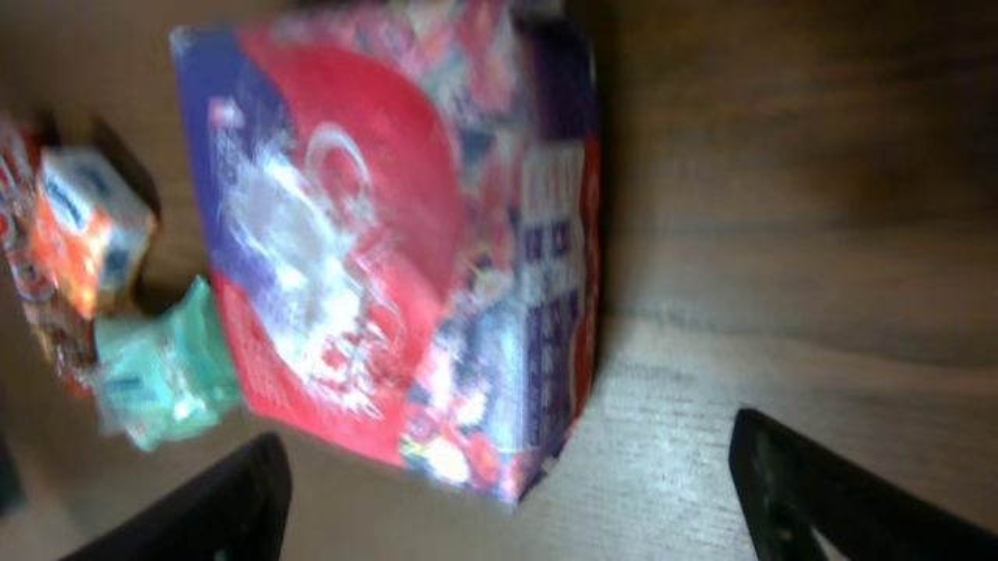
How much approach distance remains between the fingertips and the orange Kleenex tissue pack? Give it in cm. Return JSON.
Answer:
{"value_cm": 15.7}
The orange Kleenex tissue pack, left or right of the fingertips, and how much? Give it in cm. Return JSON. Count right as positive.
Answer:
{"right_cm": -19.2}
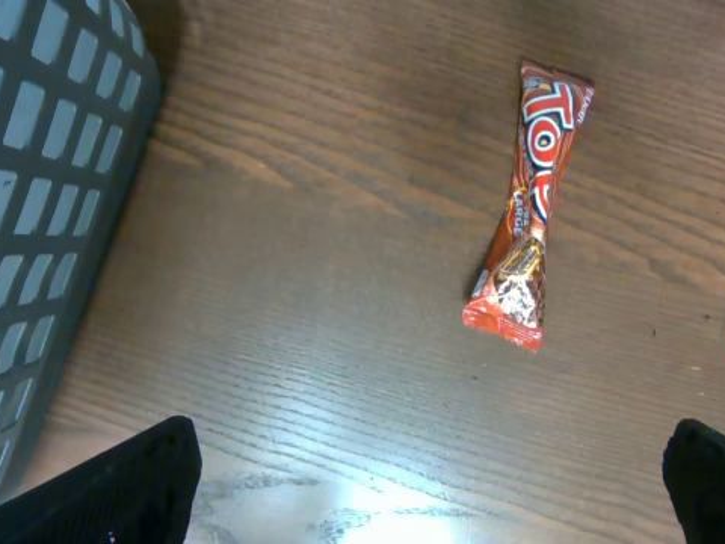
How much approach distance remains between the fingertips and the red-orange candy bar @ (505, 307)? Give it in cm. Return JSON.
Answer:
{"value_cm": 19.2}
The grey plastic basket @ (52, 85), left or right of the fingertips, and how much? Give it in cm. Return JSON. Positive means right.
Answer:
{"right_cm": -15.8}
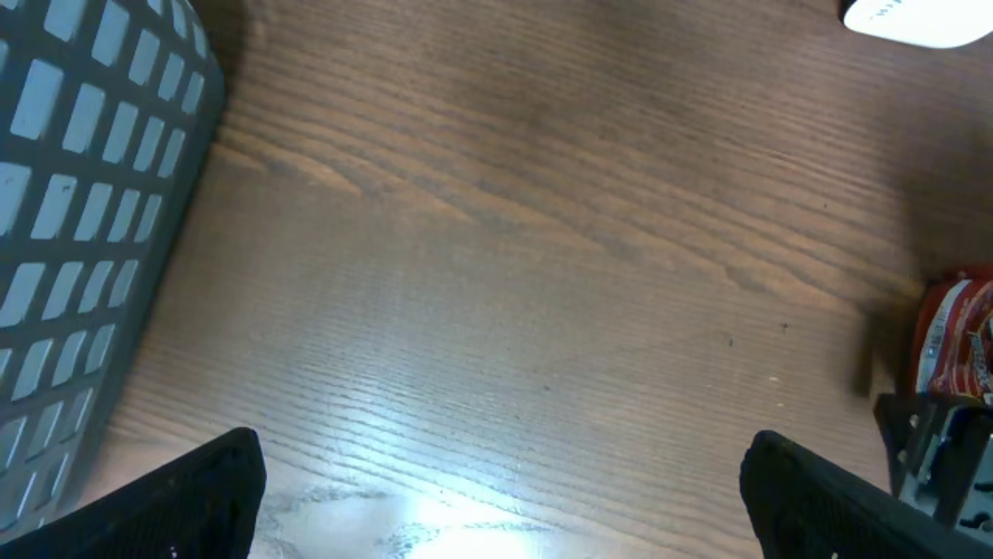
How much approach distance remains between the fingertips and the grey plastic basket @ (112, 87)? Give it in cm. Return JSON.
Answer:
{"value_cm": 14.6}
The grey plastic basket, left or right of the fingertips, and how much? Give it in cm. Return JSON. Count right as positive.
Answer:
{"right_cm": -15.8}
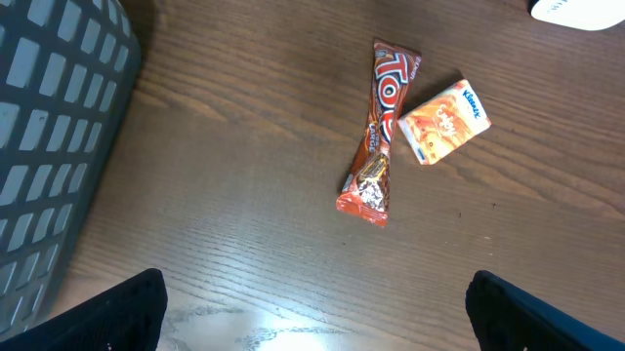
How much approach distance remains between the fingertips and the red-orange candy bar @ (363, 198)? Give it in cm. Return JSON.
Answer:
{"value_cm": 19.2}
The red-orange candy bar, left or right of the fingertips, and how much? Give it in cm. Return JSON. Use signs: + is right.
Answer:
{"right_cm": 4.7}
